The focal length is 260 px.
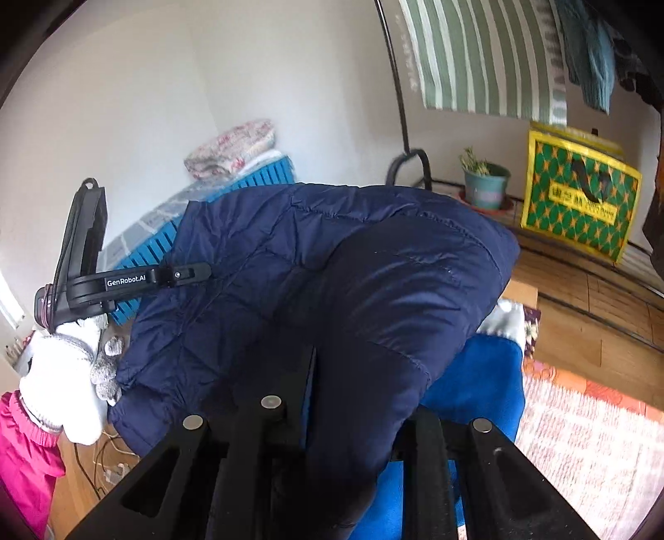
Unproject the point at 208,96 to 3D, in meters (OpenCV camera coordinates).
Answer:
(-1.058, -1.582, 1.518)

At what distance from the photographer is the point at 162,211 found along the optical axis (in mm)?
1424

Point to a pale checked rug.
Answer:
(589, 436)

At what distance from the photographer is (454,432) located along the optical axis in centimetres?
6.6

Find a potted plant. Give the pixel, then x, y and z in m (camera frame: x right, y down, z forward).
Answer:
(484,183), at (0.425, -0.286, 0.592)

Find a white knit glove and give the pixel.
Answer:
(67, 374)

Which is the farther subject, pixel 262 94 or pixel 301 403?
pixel 262 94

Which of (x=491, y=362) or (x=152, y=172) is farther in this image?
(x=152, y=172)

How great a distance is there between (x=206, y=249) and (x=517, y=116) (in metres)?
0.730

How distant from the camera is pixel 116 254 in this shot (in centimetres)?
110.9

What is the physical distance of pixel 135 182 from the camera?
1.459 meters

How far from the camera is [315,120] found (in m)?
1.277

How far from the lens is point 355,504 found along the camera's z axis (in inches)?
2.32

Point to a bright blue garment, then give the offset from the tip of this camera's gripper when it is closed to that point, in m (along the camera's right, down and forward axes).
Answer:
(486, 382), offset (0.100, 0.029, 0.009)

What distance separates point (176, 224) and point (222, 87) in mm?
1192

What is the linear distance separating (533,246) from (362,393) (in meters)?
0.999

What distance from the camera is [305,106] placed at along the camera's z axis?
1233 millimetres

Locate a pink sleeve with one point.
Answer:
(25, 457)

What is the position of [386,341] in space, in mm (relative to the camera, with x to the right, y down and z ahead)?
(22, 24, 103)

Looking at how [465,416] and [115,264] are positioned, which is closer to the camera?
[465,416]

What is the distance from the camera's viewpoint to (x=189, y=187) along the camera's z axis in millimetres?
1696

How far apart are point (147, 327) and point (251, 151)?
5.025 feet

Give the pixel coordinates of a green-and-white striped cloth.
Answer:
(486, 54)
